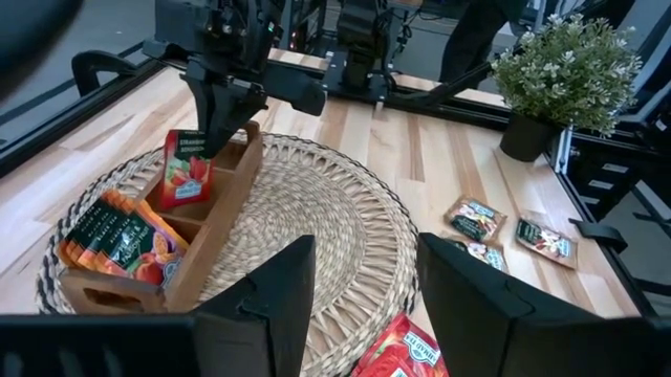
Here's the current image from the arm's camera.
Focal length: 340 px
Quick sanity check: is the red tea sachet seen at column 188, row 172 closer than 60 cm to the end effector tips? -> yes
What's the forward offset of the wooden tray seen at column 210, row 226 from the fingertips along the tool axis? Round it. Use a full sentence. -> For the fingertips to be even with the wooden tray seen at column 210, row 226, the arm must advance 18 cm.
how much do we shift the wrist sideways to center the fingers on the wooden tray seen at column 210, row 226
Round it. Use a full sentence. -> The TCP must translate sideways to align with the wooden tray seen at column 210, row 226, by 12 cm left.
